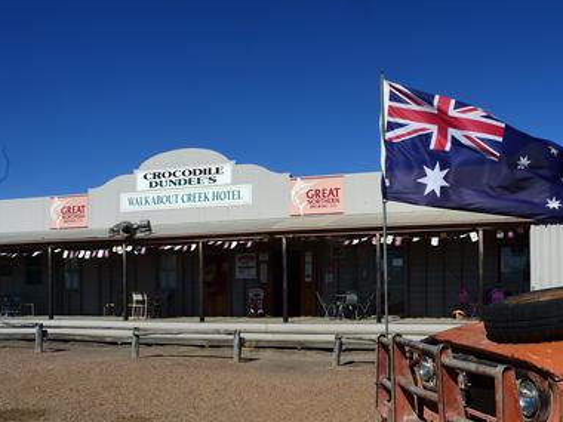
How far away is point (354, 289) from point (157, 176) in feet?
26.1

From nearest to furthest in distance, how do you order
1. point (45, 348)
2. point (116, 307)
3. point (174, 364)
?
point (174, 364), point (45, 348), point (116, 307)

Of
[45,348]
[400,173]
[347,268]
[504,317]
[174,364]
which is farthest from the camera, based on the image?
[347,268]

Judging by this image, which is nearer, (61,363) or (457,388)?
(457,388)

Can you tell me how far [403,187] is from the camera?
28.5 feet

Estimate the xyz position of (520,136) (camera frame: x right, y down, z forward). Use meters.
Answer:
(3.04, -0.95, 9.13)

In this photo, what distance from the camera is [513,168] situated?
29.7ft

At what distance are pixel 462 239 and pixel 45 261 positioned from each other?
49.3 ft

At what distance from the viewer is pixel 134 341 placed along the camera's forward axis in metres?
15.2

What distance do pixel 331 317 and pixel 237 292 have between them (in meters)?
3.84

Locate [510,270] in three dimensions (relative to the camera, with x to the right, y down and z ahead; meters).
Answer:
(6.07, 1.58, 19.05)

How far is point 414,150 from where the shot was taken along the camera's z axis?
29.0 feet

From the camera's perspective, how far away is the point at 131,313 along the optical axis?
24543 mm

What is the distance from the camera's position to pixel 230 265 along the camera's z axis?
2366 centimetres

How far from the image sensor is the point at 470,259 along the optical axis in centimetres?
1987

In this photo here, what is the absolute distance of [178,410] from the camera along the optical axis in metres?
9.33

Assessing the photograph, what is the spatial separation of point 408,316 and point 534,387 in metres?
17.0

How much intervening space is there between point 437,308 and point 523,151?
38.5ft

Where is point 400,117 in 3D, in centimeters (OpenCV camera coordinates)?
(146, -114, 893)

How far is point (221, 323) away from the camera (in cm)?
1970

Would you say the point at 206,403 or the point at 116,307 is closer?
the point at 206,403

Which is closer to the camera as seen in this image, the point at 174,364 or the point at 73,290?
the point at 174,364

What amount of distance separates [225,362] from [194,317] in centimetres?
905
